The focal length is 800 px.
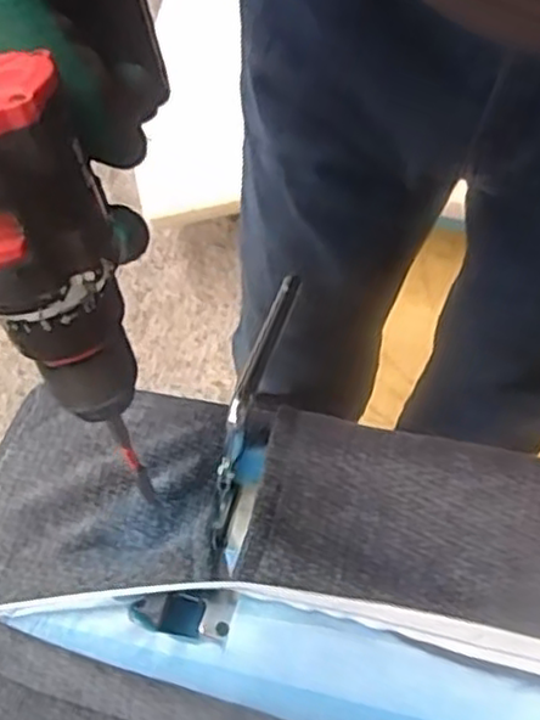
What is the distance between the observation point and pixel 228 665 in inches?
15.68

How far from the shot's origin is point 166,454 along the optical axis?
17.73 inches

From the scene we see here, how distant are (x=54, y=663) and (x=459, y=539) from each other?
0.734ft

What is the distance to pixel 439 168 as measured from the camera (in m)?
0.511

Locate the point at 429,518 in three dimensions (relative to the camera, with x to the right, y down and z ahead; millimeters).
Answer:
(88, 89, 434)

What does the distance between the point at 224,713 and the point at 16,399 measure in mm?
1055

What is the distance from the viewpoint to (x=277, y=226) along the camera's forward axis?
65.0 centimetres

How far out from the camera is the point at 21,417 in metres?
0.485

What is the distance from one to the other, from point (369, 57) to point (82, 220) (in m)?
0.280

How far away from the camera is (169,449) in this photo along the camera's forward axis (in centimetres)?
45.2

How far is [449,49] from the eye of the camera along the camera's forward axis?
47.1 centimetres

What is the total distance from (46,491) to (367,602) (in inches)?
7.39

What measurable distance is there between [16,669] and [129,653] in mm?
57

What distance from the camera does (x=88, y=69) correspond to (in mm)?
303

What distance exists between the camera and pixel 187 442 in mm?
456

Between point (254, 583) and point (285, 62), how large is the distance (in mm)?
327

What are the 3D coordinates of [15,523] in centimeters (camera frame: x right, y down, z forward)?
(-14.2, 9.2, 43.2)

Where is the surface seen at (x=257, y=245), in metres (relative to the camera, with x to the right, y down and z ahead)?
(-0.012, -0.093, 0.701)
